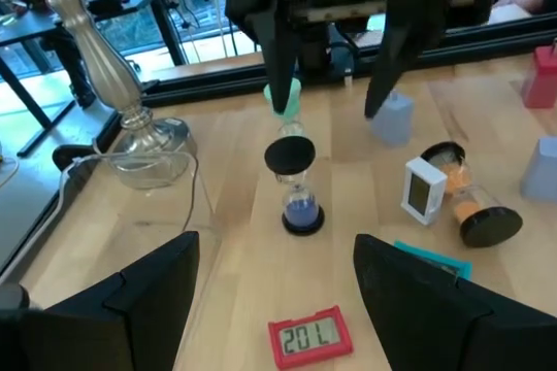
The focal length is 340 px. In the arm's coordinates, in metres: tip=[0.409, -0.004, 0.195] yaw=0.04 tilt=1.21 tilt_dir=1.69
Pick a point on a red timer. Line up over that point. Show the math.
Red timer: pixel (308, 335)
Spot straight below the gripper: below the picture
Error right in the picture ≈ -0.001 m
Error up in the picture ≈ 0.056 m
Picture right, in the arm's axes = (cos(yaw), sin(yaw)) = (cos(0.04), sin(0.04)) = (0.999, 0.040)
Picture up, in the arm's axes = (-sin(yaw), cos(yaw)) = (-0.040, 0.999)
Move = error right · picture right + error up · picture up = -0.001 · (0.999, 0.040) + 0.056 · (-0.040, 0.999) = (-0.003, 0.056) m
New position = tip + move = (0.409, -0.004) + (-0.003, 0.056) = (0.406, 0.052) m
Distance to move = √((-0.003)² + 0.056²) = 0.056 m
Lined up before moving (within 0.02 m)? 0.056 ≥ 0.02, so no
